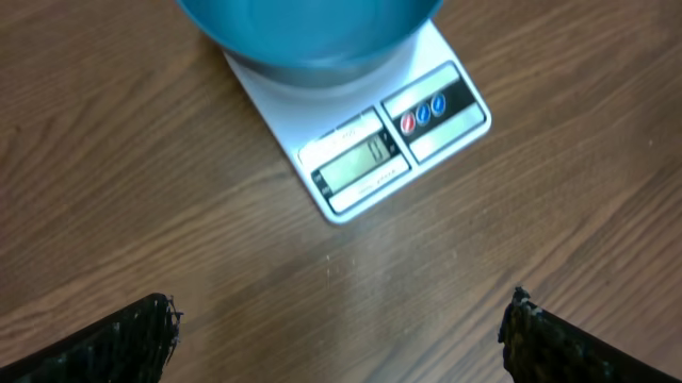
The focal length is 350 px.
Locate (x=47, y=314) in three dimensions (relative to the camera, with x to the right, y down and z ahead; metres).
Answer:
(-0.212, 0.088, 0.246)

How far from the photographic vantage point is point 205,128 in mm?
272

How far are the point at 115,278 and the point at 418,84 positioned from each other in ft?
0.879

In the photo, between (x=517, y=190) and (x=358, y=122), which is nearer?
(x=358, y=122)

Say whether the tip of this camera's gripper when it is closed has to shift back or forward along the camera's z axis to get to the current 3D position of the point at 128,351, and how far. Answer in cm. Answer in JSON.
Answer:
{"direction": "back", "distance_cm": 1.8}

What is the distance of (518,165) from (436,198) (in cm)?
7.5

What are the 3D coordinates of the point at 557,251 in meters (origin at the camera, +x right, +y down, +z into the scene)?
(0.170, 0.047, 0.271)

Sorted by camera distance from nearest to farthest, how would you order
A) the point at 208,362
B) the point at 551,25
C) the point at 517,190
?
the point at 208,362, the point at 517,190, the point at 551,25

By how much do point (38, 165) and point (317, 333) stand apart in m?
0.247

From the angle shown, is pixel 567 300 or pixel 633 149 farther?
pixel 633 149

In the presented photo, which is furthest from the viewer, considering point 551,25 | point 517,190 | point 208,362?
point 551,25

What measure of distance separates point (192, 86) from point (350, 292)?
0.205m

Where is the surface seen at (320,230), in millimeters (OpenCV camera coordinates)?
(-17, 29, 265)

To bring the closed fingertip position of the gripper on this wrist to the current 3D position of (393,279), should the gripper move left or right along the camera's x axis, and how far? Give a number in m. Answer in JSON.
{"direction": "right", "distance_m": 0.040}

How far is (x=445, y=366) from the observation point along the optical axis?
0.255m

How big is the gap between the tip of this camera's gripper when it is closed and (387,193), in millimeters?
169

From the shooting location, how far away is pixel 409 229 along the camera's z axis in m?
0.268

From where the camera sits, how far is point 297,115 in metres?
0.254

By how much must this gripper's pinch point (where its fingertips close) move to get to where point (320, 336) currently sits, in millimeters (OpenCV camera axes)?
(-15, 72, 158)

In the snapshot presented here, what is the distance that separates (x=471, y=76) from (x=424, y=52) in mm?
52

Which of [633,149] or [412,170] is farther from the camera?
[633,149]

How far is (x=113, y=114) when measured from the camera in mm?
271

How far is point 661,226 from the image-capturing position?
0.278m

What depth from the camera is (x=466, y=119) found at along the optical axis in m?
0.266

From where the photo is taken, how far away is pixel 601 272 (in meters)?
0.271

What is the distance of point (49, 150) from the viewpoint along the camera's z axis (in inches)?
10.40

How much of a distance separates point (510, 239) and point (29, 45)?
16.34 inches
